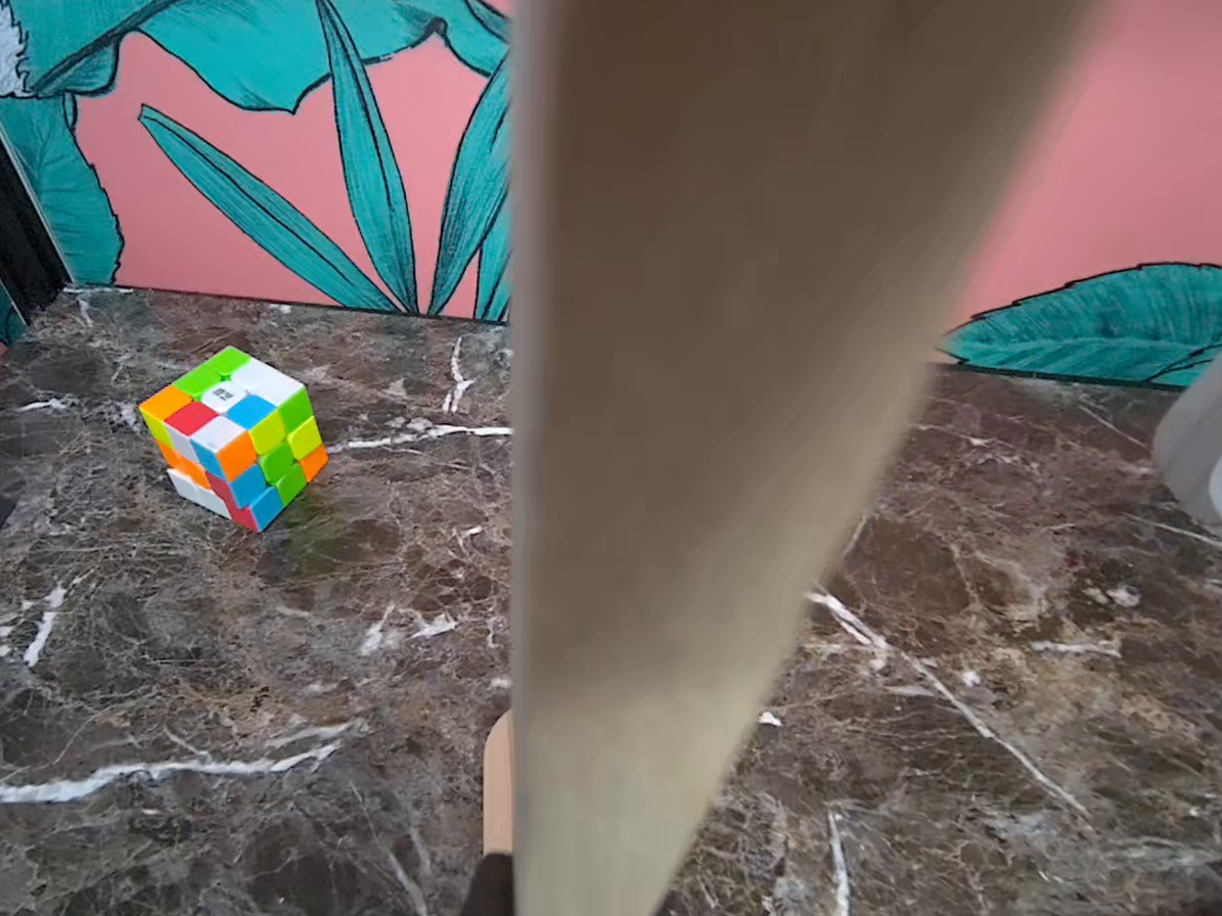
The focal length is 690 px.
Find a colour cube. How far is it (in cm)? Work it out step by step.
Pixel: (229, 420)
Endpoints: (173, 486), (308, 395)
Apparent size = √((308 - 173)² + (486 - 395)²) = 163 px
Real size ≈ 8.3 cm
Depth = focal length · real size / apparent size = 690 · 8.3 / 163 = 35.1 cm
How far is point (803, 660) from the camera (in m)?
0.320
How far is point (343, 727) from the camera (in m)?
0.289
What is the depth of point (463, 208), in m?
0.457
